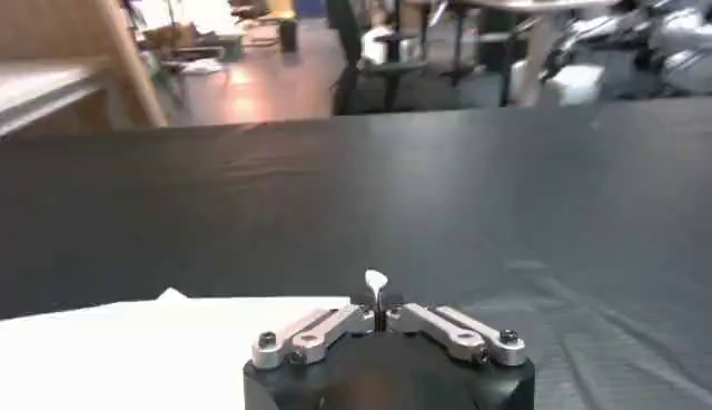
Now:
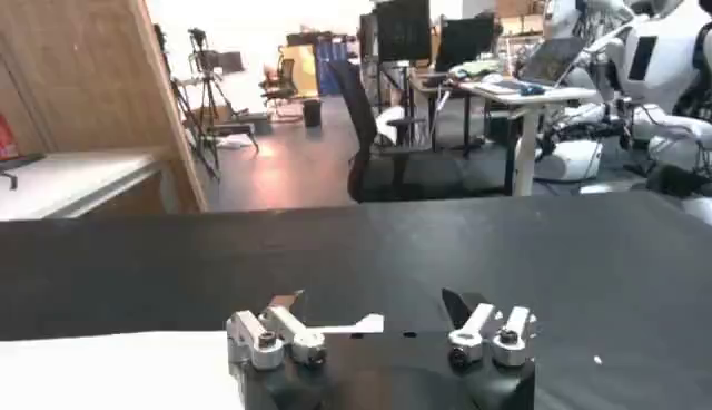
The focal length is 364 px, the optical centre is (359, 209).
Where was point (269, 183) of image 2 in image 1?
[243, 112]
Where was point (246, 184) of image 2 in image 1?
[217, 113]
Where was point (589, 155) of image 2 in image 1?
[590, 81]
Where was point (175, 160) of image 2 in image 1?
[121, 75]
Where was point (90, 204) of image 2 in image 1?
[7, 124]
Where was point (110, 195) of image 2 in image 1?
[39, 113]
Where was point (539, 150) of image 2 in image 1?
[543, 71]
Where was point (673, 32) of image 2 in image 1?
out of view
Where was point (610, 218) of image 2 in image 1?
[699, 128]
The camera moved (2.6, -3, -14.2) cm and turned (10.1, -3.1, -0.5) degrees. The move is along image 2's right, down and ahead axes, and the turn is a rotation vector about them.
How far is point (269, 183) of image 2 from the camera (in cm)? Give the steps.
In image 1: (243, 112)
Lens distortion: small
With the camera's turn undone = (243, 112) rotated by (-10.1, 3.1, 0.5) degrees = (268, 178)
Parallax in y = 178 − 183 = -5 px, too small to triangulate
Depth ≈ 337.8 cm
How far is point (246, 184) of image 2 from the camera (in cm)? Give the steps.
In image 1: (217, 113)
Lens distortion: small
With the camera's turn undone = (217, 113) rotated by (-10.1, 3.1, 0.5) degrees = (244, 179)
Parallax in y = 179 − 184 = -5 px, too small to triangulate
Depth ≈ 338.4 cm
